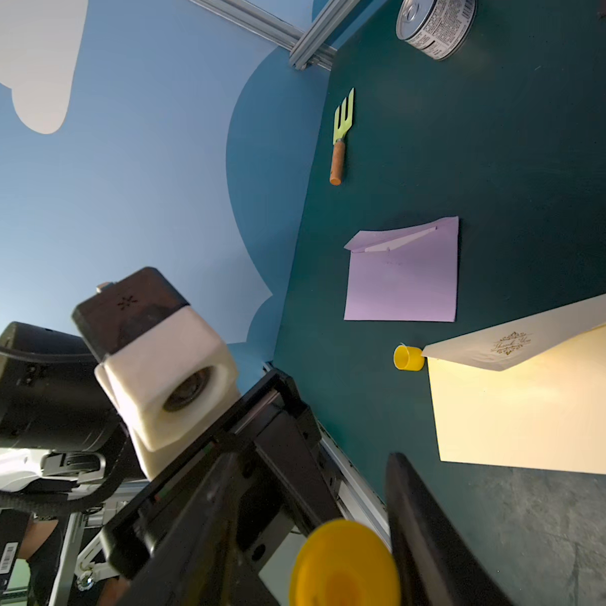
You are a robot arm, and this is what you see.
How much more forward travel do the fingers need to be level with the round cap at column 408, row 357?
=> 0.249 m
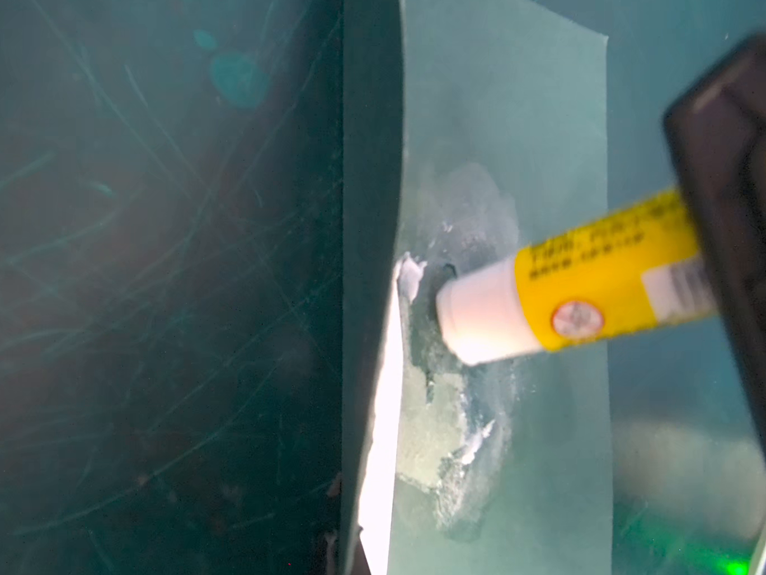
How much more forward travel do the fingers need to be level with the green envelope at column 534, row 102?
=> 0.078 m
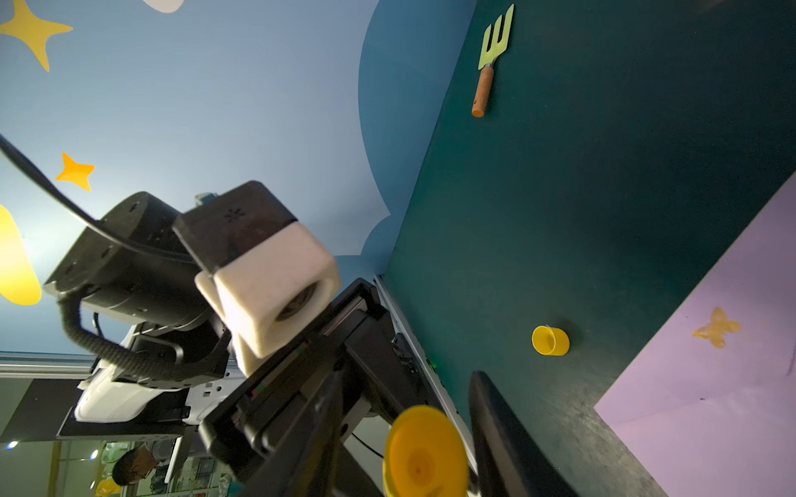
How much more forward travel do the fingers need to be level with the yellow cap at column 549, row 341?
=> 0.147 m
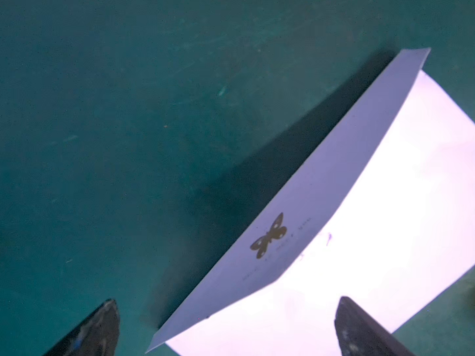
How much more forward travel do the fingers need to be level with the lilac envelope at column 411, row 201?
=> 0.044 m
